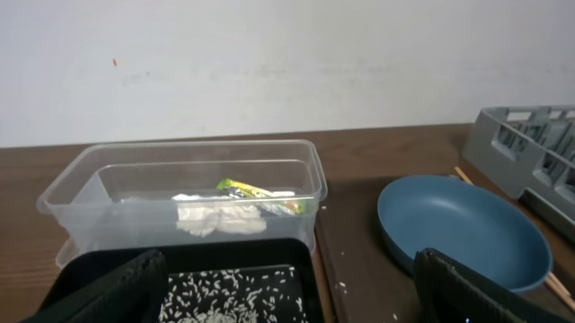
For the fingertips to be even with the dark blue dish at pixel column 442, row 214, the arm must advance 0.294 meters.
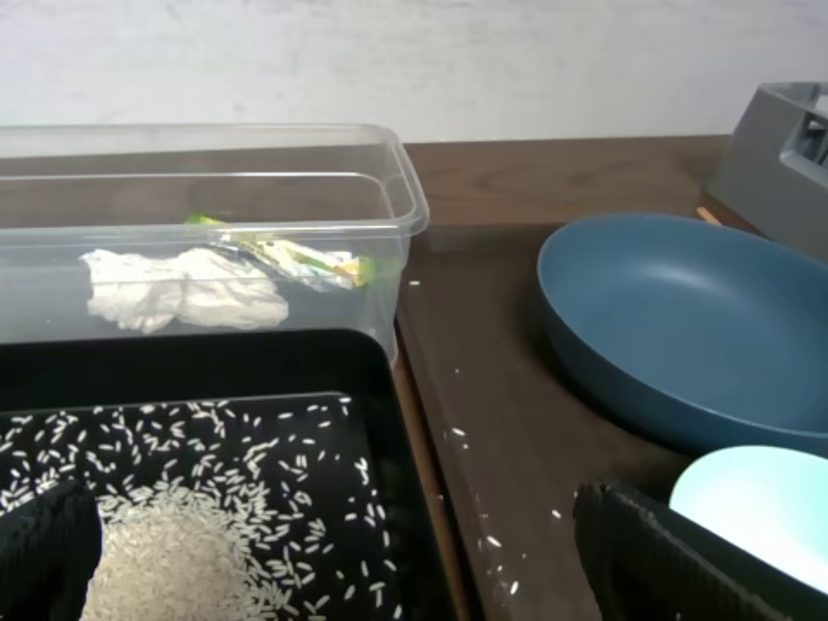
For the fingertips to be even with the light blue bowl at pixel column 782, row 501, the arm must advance 0.106 meters.
